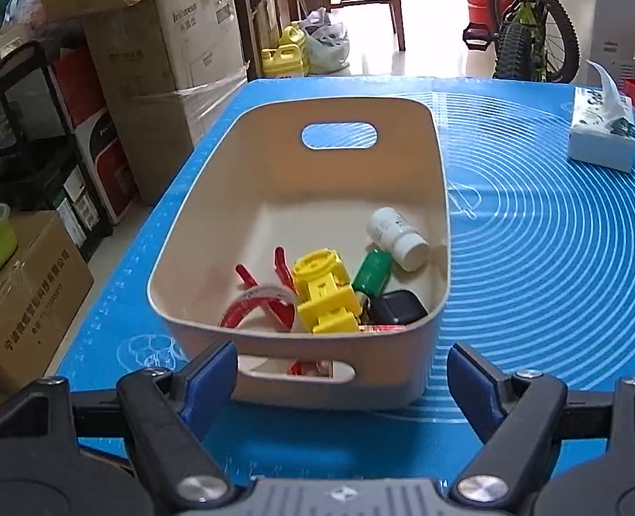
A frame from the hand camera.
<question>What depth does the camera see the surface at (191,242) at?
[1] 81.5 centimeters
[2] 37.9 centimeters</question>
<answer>[2] 37.9 centimeters</answer>
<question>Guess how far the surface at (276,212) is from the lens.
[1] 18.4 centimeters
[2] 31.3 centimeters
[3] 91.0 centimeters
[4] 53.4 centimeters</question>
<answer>[4] 53.4 centimeters</answer>
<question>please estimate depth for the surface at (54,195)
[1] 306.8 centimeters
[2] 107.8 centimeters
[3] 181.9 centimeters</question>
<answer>[2] 107.8 centimeters</answer>
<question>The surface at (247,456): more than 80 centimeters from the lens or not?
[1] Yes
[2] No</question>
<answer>[2] No</answer>
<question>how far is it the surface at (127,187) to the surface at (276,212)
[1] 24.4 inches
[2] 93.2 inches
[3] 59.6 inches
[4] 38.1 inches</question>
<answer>[4] 38.1 inches</answer>
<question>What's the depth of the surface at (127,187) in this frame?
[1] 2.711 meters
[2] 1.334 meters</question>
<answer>[2] 1.334 meters</answer>
